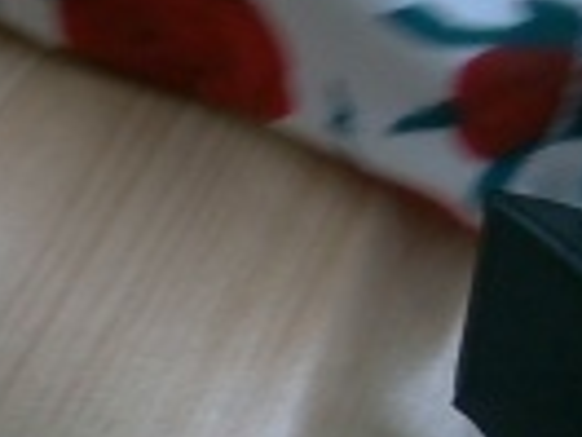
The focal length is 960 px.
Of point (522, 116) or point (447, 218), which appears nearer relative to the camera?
point (522, 116)

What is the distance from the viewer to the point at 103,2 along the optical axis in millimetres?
121

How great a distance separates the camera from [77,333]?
10.9 cm

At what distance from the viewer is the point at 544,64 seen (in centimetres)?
11.7

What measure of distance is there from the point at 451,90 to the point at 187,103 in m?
0.03

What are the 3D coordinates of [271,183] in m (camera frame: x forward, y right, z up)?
(0.126, -0.003, 0.005)

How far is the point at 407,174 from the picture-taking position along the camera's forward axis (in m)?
0.13

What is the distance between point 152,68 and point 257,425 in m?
0.05

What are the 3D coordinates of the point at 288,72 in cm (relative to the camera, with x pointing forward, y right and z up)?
(12.3, -0.1, 1.8)

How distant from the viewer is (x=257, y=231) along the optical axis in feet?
0.40

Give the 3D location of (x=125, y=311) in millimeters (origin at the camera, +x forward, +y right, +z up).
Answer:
(112, -20, -11)

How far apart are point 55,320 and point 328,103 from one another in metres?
0.04

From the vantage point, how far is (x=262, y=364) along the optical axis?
11.4 centimetres

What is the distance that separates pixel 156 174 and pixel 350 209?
2.5 cm

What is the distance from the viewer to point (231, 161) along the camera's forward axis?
12.6cm

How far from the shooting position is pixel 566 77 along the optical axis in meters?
0.12

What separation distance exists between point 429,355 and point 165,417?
1.31 inches

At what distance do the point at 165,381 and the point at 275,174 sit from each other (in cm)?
3.2

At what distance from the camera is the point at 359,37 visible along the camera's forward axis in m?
0.12
